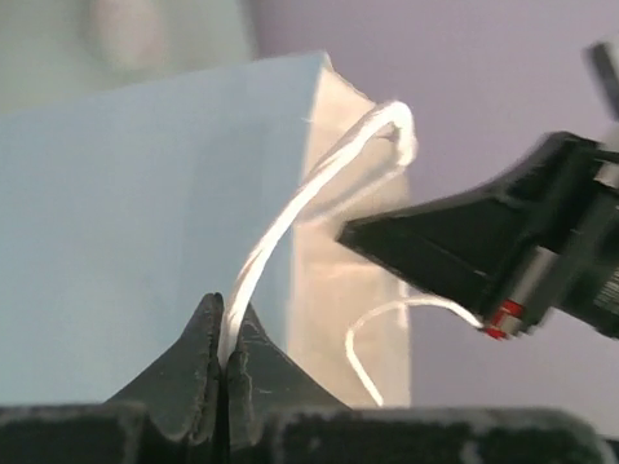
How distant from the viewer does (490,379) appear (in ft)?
2.729

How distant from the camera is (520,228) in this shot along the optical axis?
0.915ft

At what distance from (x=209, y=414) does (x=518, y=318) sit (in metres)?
0.229

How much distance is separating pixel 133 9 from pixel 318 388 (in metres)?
0.614

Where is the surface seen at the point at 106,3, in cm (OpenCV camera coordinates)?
(-21.3, -24.0, 56.0)

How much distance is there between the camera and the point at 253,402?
0.254ft

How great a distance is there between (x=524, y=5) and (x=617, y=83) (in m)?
0.597

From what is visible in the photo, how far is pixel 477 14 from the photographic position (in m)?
0.826

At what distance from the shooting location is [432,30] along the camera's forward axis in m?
0.854

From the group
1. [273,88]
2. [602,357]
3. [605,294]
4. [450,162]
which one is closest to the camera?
[273,88]

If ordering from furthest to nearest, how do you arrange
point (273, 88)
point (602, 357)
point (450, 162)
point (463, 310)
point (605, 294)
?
point (450, 162) > point (602, 357) > point (463, 310) > point (605, 294) > point (273, 88)

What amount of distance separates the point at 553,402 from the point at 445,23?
55.3 cm

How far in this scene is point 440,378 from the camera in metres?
0.862

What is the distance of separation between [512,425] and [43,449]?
2.8 centimetres

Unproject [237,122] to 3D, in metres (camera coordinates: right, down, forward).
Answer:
(-0.026, -0.039, 0.197)

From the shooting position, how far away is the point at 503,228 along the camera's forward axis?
0.920ft

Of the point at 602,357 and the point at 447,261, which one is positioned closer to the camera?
the point at 447,261

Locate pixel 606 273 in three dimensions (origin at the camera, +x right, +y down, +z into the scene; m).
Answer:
(0.130, 0.019, 0.266)

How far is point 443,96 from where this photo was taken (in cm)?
84.9

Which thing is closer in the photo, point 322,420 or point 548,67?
point 322,420

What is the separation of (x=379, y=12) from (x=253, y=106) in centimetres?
75.8

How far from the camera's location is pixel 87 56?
21.98 inches

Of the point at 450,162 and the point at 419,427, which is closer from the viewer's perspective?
the point at 419,427
